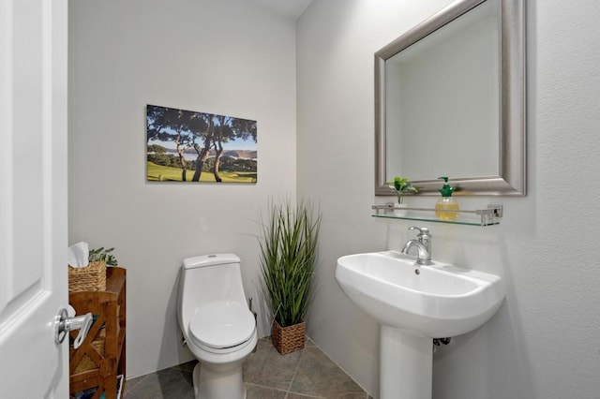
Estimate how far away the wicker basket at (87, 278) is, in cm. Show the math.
Opposite edges: (68, 277), (106, 277)
Physical span ≈ 17.3 cm
Span in the image = 106 - 68 = 38 px
Focal length ≈ 270 px
Depth = focal length × physical span / span in the image = 270 × 17.3 / 38 = 122.9 cm
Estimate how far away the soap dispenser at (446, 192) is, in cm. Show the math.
Opposite edges: (446, 176), (442, 220)
Physical span ≈ 18.4 cm
Span in the image = √((446 - 442)² + (220 - 176)²) = 44 px
Depth = focal length × physical span / span in the image = 270 × 18.4 / 44 = 112.9 cm
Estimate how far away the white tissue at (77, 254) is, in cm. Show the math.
Opposite edges: (79, 242), (79, 267)
Physical span ≈ 12.4 cm
Span in the image = 267 - 242 = 25 px
Depth = focal length × physical span / span in the image = 270 × 12.4 / 25 = 133.9 cm
